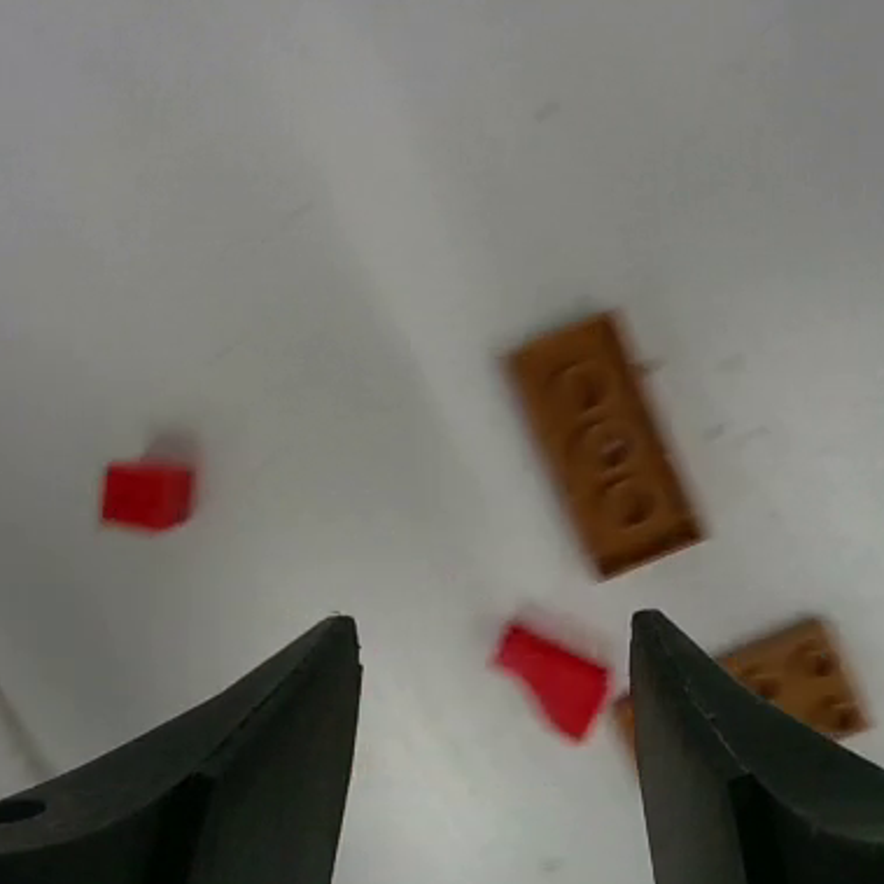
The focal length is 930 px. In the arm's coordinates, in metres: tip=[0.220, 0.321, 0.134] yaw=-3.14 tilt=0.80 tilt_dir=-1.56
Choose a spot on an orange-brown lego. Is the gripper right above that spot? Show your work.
Orange-brown lego: at (577, 381)
Going straight down, the gripper lands at: (514, 556)
Offset right in the image ≈ 0.017 m
Offset up in the image ≈ 0.047 m
Image right, in the arm's axes = (cos(yaw), sin(yaw)) = (cos(-3.14), sin(-3.14)) = (-1.000, -0.002)
Image up, in the arm's axes = (-sin(yaw), cos(yaw)) = (0.002, -1.000)
Move = offset right · image right + offset up · image up = 0.017 · (-1.000, -0.002) + 0.047 · (0.002, -1.000) = (-0.017, -0.047) m
Goal = tip + move = (0.220, 0.321) + (-0.017, -0.047) = (0.203, 0.274) m
Distance to move = √((-0.017)² + (-0.047)²) = 0.050 m
Lined up (within 0.02 m)? 0.050 ≥ 0.02, so no
